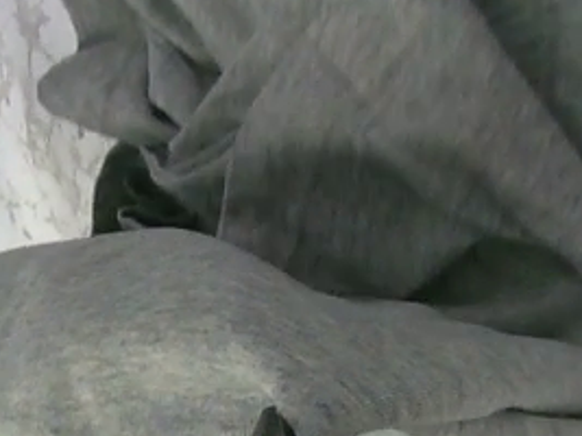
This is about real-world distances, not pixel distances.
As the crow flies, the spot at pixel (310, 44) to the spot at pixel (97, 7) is 11 cm.
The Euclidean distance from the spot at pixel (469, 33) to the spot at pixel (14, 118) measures 32 cm.
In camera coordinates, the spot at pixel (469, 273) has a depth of 22 cm.
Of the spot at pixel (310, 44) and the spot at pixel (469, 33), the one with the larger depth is the spot at pixel (310, 44).
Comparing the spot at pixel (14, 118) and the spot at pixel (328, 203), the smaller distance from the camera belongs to the spot at pixel (328, 203).
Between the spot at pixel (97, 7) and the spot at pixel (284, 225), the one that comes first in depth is the spot at pixel (284, 225).
